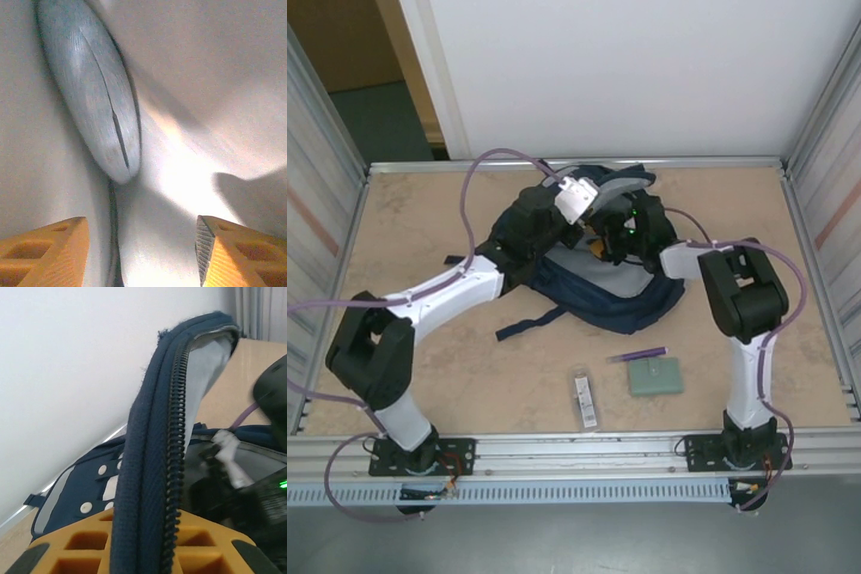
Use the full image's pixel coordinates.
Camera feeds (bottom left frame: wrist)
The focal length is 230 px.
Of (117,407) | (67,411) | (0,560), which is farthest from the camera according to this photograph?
(117,407)

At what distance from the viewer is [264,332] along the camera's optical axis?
2.110 feet

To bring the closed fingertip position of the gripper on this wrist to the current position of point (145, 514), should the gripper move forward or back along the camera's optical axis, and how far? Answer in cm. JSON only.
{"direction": "back", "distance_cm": 3.5}

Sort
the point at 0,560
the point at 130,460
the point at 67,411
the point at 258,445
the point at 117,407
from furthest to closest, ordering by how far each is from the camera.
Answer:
the point at 117,407
the point at 67,411
the point at 0,560
the point at 258,445
the point at 130,460

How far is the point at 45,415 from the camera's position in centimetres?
46.3

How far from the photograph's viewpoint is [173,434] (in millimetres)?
67

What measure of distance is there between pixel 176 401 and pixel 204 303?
651 millimetres

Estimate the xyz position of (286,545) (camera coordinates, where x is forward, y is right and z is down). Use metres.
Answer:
(0.162, 0.098, 0.079)

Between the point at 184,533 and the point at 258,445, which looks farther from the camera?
the point at 258,445

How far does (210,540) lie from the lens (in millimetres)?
67

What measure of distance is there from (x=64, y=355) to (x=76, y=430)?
0.546 ft

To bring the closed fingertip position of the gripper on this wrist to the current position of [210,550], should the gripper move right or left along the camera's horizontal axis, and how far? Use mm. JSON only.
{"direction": "right", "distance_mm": 19}

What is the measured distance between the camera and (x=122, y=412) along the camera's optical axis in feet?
1.920

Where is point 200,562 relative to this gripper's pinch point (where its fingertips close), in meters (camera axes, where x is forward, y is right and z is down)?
(-0.033, 0.017, 0.001)

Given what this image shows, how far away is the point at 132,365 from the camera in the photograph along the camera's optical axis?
1.798 feet

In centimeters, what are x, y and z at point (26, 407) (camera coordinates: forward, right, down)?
(43.3, -22.2, -4.4)

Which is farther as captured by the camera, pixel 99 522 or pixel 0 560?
pixel 0 560

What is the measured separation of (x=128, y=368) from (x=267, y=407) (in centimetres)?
43.9

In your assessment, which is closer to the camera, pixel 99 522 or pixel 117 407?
pixel 99 522

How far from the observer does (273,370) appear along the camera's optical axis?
0.513 ft

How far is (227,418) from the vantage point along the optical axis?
0.446m

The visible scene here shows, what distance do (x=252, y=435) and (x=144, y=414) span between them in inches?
10.21

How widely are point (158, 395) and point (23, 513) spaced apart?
1.513 ft

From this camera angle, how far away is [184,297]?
56.5cm

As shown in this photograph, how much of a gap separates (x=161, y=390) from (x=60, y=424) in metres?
0.456

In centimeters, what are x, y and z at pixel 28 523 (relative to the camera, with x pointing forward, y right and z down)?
(41.3, -20.8, 16.8)

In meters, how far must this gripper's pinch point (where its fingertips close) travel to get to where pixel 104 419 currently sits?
0.477
